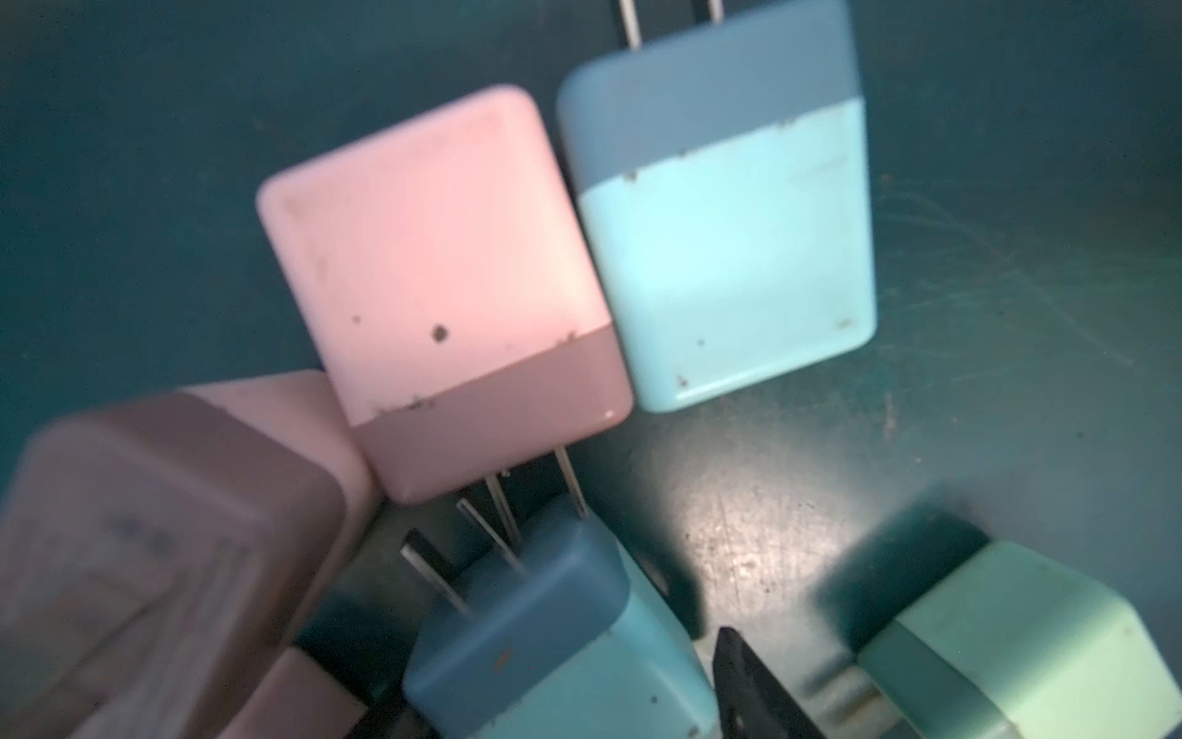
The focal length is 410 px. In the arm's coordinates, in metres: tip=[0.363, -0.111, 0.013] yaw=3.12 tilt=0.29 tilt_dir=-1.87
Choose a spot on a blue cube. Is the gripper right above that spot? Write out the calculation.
Blue cube: at (728, 256)
Spot straight below the gripper: (585, 626)
Error right in the picture ≈ 0.019 m
Error up in the picture ≈ 0.074 m
Picture right, in the arm's axes = (cos(yaw), sin(yaw)) = (cos(3.12), sin(3.12)) = (-1.000, 0.022)
Picture up, in the arm's axes = (-sin(yaw), cos(yaw)) = (-0.022, -1.000)
Move = error right · picture right + error up · picture up = 0.019 · (-1.000, 0.022) + 0.074 · (-0.022, -1.000) = (-0.021, -0.074) m
Target = tip + move = (0.363, -0.111) + (-0.021, -0.074) = (0.342, -0.185) m
Distance to move = √((-0.021)² + (-0.074)²) = 0.077 m
Lined up (within 0.02 m)? 0.077 ≥ 0.02, so no
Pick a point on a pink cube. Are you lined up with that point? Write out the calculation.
Pink cube: at (441, 274)
Spot straight below the gripper: (585, 626)
Error right in the picture ≈ -0.022 m
Error up in the picture ≈ 0.072 m
Picture right, in the arm's axes = (cos(yaw), sin(yaw)) = (cos(3.12), sin(3.12)) = (-1.000, 0.022)
Picture up, in the arm's axes = (-sin(yaw), cos(yaw)) = (-0.022, -1.000)
Move = error right · picture right + error up · picture up = -0.022 · (-1.000, 0.022) + 0.072 · (-0.022, -1.000) = (0.020, -0.072) m
Target = tip + move = (0.363, -0.111) + (0.020, -0.072) = (0.383, -0.183) m
Distance to move = √(0.020² + (-0.072)²) = 0.075 m
Lined up (within 0.02 m)? 0.075 ≥ 0.02, so no
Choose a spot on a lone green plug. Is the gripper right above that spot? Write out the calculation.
Lone green plug: at (1024, 645)
Spot straight below the gripper: (585, 626)
Error right in the picture ≈ 0.087 m
Error up in the picture ≈ 0.005 m, ignoring height (the point only appears below the landing spot because of the viewpoint)
Picture right, in the arm's axes = (cos(yaw), sin(yaw)) = (cos(3.12), sin(3.12)) = (-1.000, 0.022)
Picture up, in the arm's axes = (-sin(yaw), cos(yaw)) = (-0.022, -1.000)
Move = error right · picture right + error up · picture up = 0.087 · (-1.000, 0.022) + 0.005 · (-0.022, -1.000) = (-0.087, -0.003) m
Target = tip + move = (0.363, -0.111) + (-0.087, -0.003) = (0.276, -0.114) m
Distance to move = √((-0.087)² + (-0.003)²) = 0.087 m
Lined up (within 0.02 m)? 0.087 ≥ 0.02, so no
